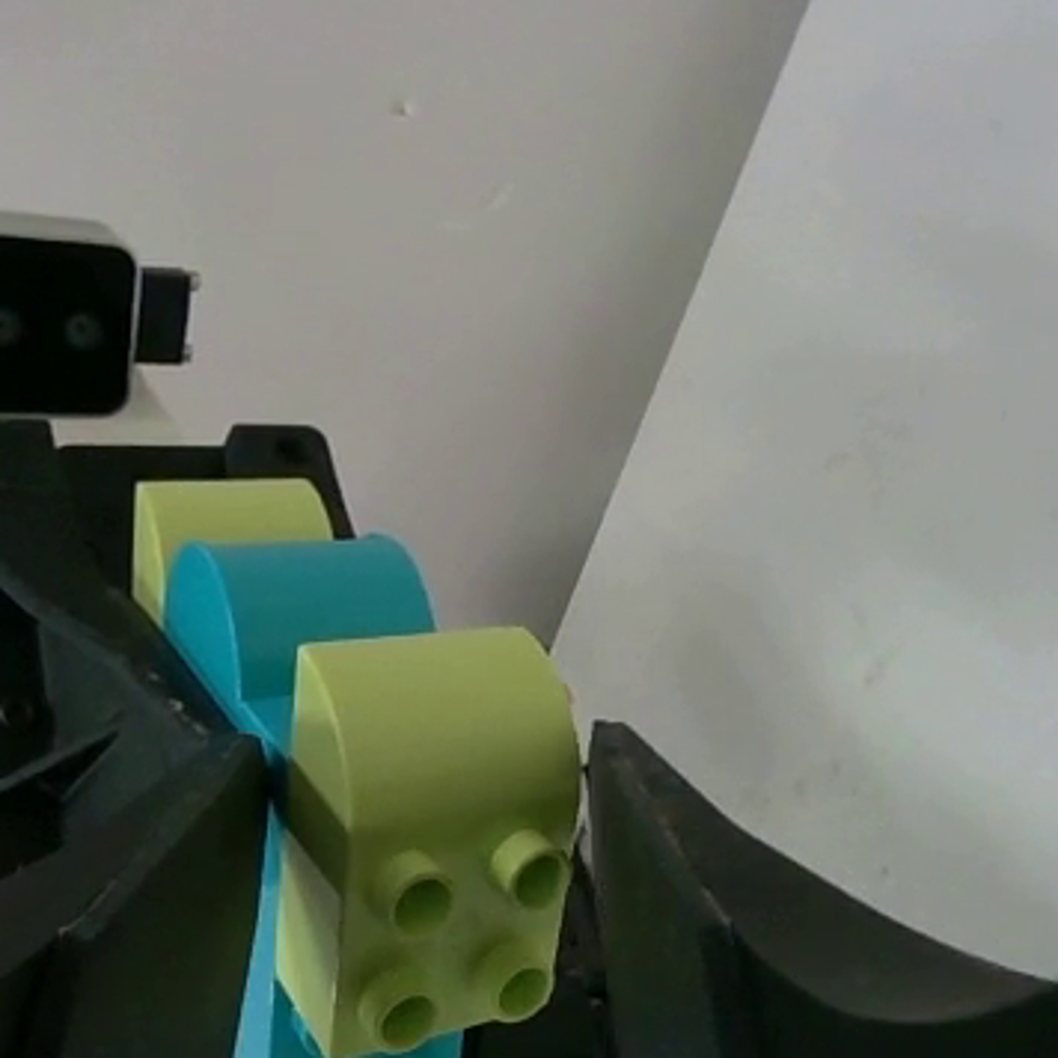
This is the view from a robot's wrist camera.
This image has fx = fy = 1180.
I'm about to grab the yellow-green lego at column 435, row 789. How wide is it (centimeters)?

3.6 centimeters

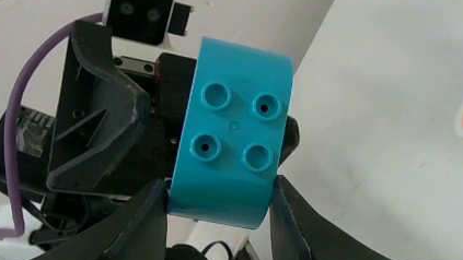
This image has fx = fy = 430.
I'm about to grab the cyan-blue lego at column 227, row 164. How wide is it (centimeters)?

3.0 centimeters

